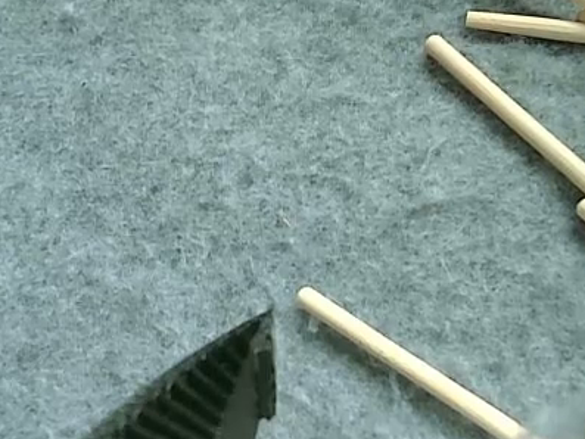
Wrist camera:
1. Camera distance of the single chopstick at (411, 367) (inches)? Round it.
6 inches
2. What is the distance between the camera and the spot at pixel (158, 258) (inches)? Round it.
7 inches
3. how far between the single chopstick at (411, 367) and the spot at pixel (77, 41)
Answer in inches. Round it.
6 inches
